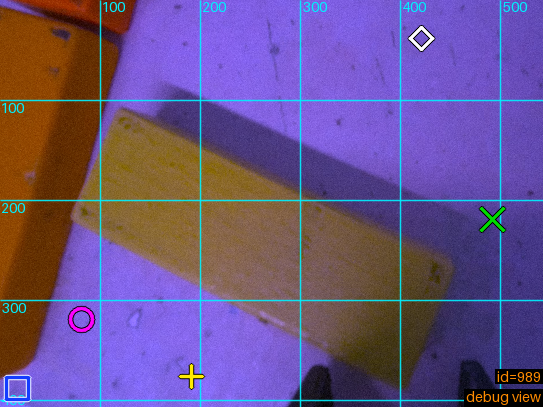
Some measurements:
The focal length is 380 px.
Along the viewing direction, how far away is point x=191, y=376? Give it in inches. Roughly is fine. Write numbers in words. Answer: five inches
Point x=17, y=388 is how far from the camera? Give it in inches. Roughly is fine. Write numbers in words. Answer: five inches
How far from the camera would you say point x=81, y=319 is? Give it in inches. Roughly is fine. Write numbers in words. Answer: five inches
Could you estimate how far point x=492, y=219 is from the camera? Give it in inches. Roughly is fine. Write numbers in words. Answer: three inches
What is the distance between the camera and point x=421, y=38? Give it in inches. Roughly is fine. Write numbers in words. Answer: four inches
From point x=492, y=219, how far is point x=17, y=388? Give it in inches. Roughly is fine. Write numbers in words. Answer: six inches
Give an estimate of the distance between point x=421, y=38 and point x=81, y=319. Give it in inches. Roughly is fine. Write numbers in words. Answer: five inches
